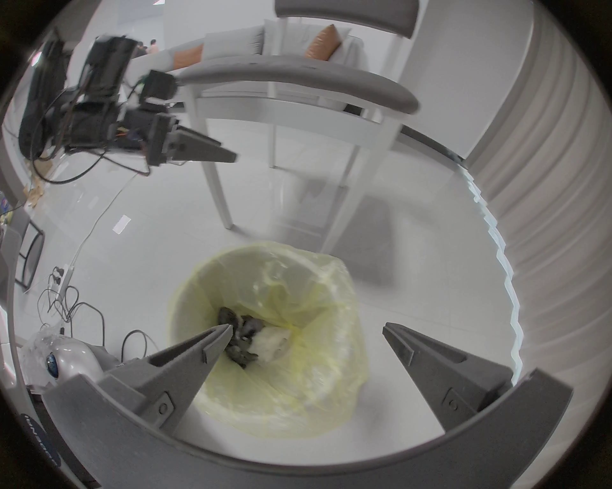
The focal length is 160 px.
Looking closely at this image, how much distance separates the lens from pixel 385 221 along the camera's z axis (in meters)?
0.637

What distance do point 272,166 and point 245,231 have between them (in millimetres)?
374

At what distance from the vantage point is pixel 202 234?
49.4 cm

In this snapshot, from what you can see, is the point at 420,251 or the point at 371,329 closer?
the point at 371,329

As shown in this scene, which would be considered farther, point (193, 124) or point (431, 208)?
point (431, 208)

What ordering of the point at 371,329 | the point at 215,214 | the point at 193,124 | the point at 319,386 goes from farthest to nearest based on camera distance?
the point at 215,214
the point at 371,329
the point at 193,124
the point at 319,386

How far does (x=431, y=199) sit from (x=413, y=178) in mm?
175

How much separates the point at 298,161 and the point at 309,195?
0.803 feet

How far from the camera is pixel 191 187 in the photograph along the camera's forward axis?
591 mm

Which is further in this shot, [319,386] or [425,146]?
[425,146]

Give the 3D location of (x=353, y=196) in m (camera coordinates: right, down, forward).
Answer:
(0.088, -0.091, 0.296)

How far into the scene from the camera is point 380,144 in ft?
0.671

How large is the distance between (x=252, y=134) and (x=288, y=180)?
1.716 feet

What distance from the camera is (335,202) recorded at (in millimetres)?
647

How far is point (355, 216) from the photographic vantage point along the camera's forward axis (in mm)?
624

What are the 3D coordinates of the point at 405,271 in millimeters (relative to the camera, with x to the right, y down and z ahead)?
(350, 91, 527)

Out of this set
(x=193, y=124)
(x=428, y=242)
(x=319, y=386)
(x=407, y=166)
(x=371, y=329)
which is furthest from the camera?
(x=407, y=166)

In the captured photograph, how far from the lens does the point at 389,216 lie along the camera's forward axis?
65.5cm

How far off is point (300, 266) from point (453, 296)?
66.6 centimetres

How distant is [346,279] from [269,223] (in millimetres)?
398

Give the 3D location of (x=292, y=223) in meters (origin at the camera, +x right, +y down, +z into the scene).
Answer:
(-0.047, -0.075, 0.565)

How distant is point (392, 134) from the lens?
7.38 inches

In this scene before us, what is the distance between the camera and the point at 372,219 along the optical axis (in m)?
0.628
